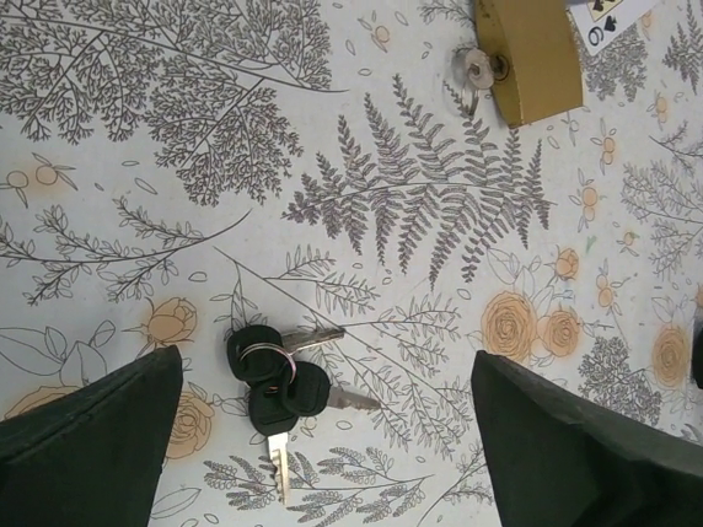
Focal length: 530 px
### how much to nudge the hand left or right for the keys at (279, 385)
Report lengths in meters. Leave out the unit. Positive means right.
-0.020

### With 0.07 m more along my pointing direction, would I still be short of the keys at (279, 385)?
No.

